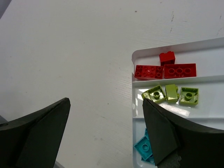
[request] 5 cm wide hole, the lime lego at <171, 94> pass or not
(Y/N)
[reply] Y
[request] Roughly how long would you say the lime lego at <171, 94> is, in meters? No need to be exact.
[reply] about 0.04 m
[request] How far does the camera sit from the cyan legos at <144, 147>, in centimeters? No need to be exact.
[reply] about 26 cm
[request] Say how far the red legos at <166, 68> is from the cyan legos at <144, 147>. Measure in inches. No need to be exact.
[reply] about 7 in
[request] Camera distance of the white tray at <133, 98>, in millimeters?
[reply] about 330 mm
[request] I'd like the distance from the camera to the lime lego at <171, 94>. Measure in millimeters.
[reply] about 277 mm
